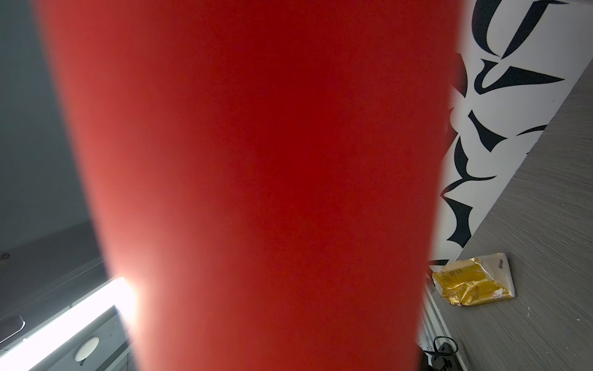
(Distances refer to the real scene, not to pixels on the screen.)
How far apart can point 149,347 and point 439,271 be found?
2.157 ft

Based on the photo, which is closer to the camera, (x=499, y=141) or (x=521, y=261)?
(x=521, y=261)

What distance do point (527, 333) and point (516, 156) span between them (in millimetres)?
400

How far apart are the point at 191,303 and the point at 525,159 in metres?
0.720

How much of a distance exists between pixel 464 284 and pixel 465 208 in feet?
0.753

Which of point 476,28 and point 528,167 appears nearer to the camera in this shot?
point 528,167

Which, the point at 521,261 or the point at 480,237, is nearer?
the point at 521,261

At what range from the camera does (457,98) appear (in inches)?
21.38

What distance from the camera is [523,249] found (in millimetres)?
415

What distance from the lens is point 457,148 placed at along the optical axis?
1.874 ft

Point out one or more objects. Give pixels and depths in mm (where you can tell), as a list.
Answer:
- red paper (257,161)
- yellow packet (471,285): 461 mm

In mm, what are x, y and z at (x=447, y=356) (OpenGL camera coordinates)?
(389, -376, -495)

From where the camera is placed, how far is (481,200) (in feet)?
1.918

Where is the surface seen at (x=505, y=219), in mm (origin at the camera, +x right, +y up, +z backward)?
(504, -69, -474)

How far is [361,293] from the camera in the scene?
0.084 metres

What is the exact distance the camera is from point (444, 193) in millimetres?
611

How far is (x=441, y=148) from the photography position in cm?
9.8

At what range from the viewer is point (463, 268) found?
0.478 m
